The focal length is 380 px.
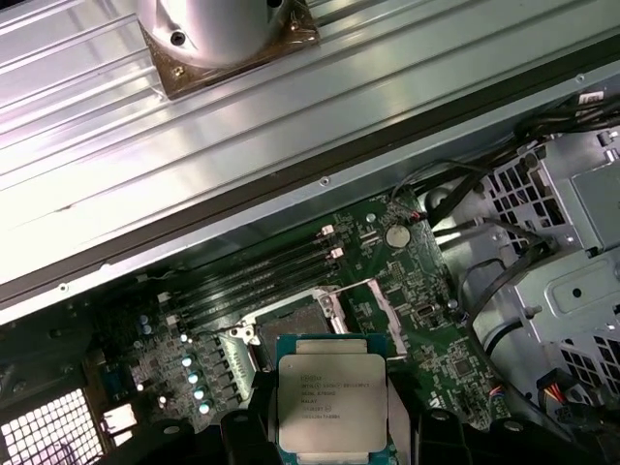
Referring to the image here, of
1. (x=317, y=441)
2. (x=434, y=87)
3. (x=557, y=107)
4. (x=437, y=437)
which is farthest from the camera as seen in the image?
(x=434, y=87)

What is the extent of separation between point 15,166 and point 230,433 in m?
0.40

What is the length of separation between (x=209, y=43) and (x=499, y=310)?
0.35 m

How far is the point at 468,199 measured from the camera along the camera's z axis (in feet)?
1.15

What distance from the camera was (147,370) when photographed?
32.6 centimetres

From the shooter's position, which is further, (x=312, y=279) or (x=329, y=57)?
(x=329, y=57)

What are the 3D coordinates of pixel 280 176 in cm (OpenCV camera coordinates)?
(-1.4, -3.0, 18.8)

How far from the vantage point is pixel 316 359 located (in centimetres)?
15.0

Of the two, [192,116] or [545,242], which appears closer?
[545,242]

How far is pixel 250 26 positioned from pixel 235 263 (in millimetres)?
205

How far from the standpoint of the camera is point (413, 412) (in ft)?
0.38

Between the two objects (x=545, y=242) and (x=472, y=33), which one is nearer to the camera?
(x=545, y=242)

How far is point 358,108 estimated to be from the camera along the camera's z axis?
0.36 meters

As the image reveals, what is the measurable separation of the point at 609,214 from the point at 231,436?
0.27 m

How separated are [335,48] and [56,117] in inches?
11.01

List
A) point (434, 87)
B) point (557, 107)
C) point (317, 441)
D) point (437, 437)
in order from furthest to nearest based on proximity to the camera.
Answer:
point (434, 87) > point (557, 107) > point (317, 441) > point (437, 437)

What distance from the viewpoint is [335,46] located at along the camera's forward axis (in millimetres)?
368

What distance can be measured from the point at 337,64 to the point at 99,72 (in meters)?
0.23

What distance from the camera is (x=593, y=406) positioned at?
262mm

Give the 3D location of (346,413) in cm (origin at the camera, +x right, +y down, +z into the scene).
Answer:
(1.4, 6.8, 14.7)

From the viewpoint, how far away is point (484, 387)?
1.047ft

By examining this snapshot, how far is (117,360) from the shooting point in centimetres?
32.7

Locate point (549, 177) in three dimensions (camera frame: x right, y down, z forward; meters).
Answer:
(0.161, -0.040, 0.254)
